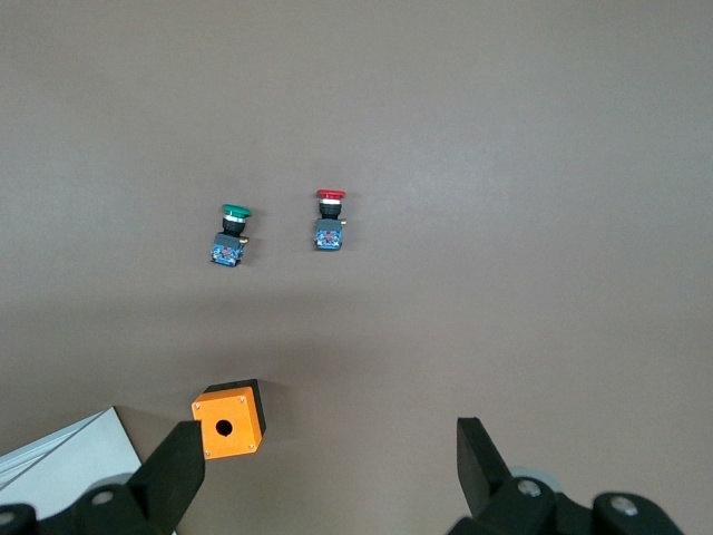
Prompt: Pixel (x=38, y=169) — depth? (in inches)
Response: approx. 22.9 inches

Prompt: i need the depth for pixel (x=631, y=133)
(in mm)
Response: approx. 569 millimeters

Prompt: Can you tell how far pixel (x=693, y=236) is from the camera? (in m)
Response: approx. 0.582 meters

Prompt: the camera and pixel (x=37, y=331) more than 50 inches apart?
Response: nope

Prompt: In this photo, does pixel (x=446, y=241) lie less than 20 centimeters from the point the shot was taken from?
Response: nope

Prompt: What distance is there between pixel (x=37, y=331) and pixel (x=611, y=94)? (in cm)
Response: approx. 85.1 centimeters

